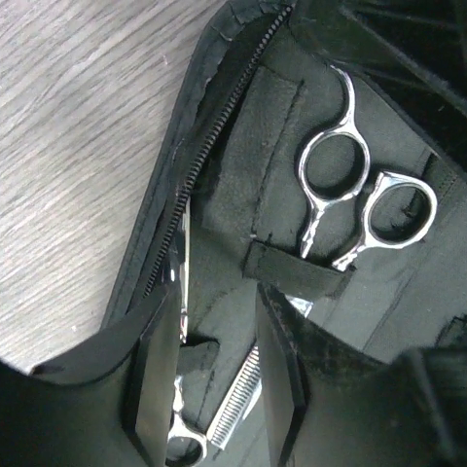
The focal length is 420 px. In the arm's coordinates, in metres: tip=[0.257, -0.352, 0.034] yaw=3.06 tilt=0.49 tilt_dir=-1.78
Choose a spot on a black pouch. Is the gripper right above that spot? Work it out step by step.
Black pouch: pixel (260, 96)
Where the gripper would land: (214, 269)
Error right in the picture ≈ 0.015 m
Error up in the picture ≈ 0.063 m
Picture right, in the arm's axes = (cos(yaw), sin(yaw)) = (cos(3.06), sin(3.06)) = (-0.997, 0.082)
Picture up, in the arm's axes = (-sin(yaw), cos(yaw)) = (-0.082, -0.997)
Move = error right × picture right + error up × picture up = 0.015 × (-0.997, 0.082) + 0.063 × (-0.082, -0.997) = (-0.020, -0.062) m
New position = tip + move = (0.257, -0.352) + (-0.020, -0.062) = (0.237, -0.414) m
Distance to move = √((-0.020)² + (-0.062)²) = 0.065 m
Lined up (within 0.02 m)? 0.065 ≥ 0.02, so no
